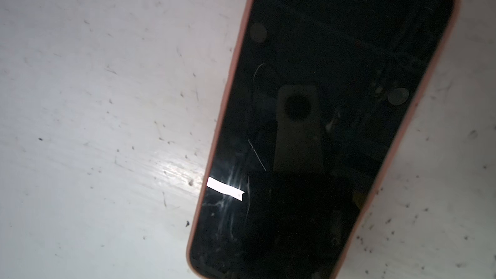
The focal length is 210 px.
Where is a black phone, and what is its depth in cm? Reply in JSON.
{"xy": [336, 49], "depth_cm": 8.7}
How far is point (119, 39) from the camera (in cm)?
9.7
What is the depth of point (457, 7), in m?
0.083
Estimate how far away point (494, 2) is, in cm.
8.2
